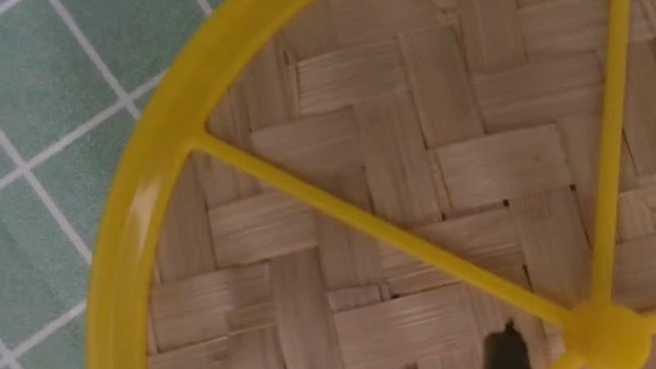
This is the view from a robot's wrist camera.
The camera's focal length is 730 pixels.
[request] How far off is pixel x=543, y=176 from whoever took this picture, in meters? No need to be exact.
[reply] Approximately 0.20 m.
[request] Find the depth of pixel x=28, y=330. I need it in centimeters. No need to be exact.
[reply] The camera is 23 cm from pixel x=28, y=330.
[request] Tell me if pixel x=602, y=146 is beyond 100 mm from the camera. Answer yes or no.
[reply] Yes
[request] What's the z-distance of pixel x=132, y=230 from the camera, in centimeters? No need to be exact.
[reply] Somewhere near 20 cm.
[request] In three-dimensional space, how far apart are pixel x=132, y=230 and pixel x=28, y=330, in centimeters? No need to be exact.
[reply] About 6 cm.
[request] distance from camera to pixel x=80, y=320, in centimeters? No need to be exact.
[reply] 23 cm, roughly.
